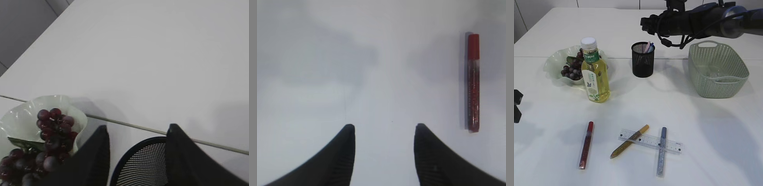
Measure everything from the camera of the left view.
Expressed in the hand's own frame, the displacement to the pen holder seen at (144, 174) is 9 mm to the right, 102 mm down and 66 mm forward.
